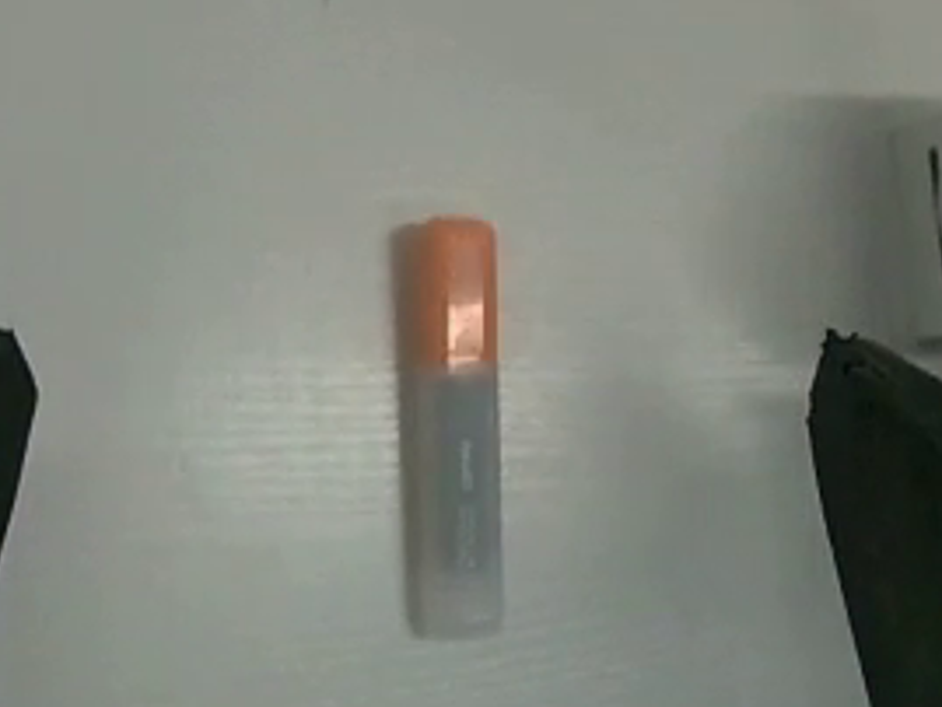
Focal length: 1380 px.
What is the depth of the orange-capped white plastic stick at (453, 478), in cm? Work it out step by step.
Actual size ≈ 11.7 cm
Endpoints: (448, 218), (456, 634)
Size in the image = sqrt((456 - 448)^2 + (634 - 218)^2) = 416 px
Depth = focal length * actual size / size in the image = 1380 * 11.7 / 416 = 38.8 cm
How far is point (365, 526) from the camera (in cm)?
38.5
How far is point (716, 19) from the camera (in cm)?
46.0
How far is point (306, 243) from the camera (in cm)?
39.4
